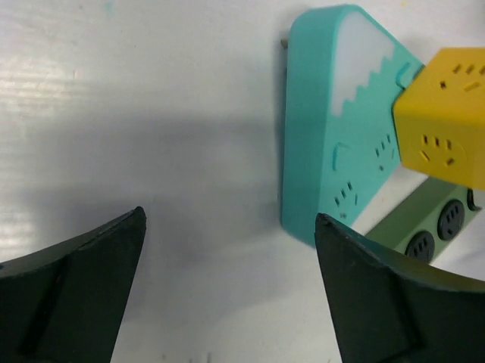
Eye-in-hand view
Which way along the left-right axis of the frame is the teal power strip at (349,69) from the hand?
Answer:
Right.
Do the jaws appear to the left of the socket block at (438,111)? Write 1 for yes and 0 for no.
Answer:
1
